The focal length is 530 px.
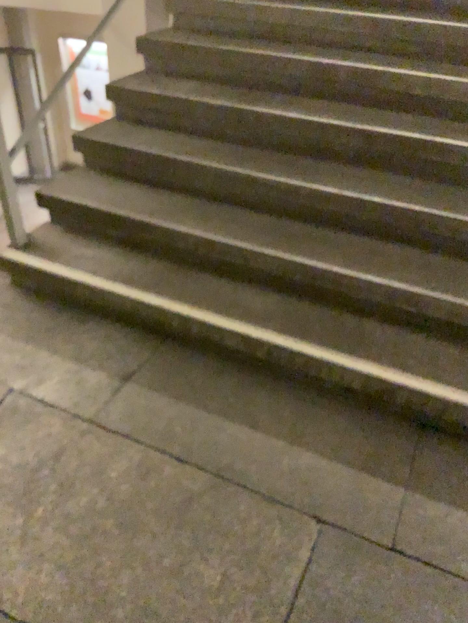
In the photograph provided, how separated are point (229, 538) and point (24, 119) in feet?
5.72

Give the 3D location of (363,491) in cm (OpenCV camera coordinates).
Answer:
(37, 53, 150)

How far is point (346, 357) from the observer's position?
5.74 feet

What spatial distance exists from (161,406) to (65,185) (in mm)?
1176

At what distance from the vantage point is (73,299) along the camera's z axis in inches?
85.2

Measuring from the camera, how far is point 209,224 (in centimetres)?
212

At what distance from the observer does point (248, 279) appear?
2080mm

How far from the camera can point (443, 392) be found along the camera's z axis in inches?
64.2

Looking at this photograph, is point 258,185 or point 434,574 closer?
point 434,574

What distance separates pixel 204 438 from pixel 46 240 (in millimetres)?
1187

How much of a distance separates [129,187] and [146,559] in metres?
1.61

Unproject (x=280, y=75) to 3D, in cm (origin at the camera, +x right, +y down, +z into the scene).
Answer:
(22, -107, 245)

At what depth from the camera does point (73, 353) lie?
6.37ft

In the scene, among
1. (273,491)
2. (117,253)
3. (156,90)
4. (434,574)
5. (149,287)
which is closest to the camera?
(434,574)

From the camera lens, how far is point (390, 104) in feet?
7.48

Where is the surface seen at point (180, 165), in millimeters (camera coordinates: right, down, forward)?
(-227, -602, 2268)

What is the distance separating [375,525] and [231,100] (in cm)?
188

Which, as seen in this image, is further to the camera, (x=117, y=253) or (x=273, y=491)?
(x=117, y=253)

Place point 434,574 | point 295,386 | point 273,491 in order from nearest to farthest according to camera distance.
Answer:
point 434,574 → point 273,491 → point 295,386

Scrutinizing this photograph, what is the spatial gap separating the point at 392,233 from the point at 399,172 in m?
0.31

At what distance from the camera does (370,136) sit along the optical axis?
2135 millimetres

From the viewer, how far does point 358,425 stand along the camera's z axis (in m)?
1.71

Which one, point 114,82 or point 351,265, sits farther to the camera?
point 114,82
